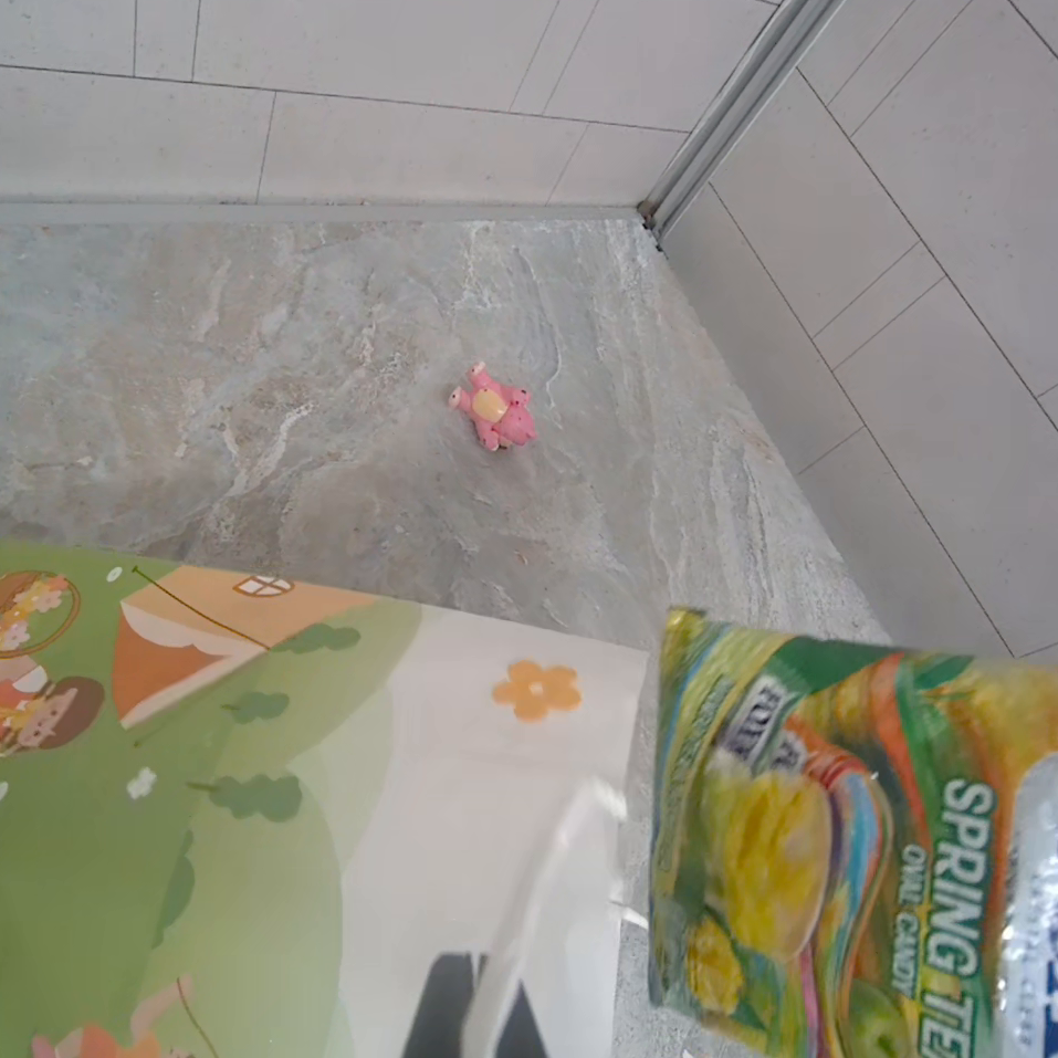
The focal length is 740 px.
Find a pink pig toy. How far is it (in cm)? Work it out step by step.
Location: (493, 405)
Opposite edges: (470, 376), (526, 443)
Apparent span = sqrt((526 - 470)^2 + (443 - 376)^2) = 87 px
Actual span: about 6.4 cm
Depth = focal length * actual span / apparent span = 740 * 6.4 / 87 = 54.4 cm
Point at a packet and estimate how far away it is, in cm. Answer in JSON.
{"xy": [1017, 1036], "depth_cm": 18.4}
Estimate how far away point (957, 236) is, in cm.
61.5
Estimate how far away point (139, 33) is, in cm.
44.8
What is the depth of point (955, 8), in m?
0.585
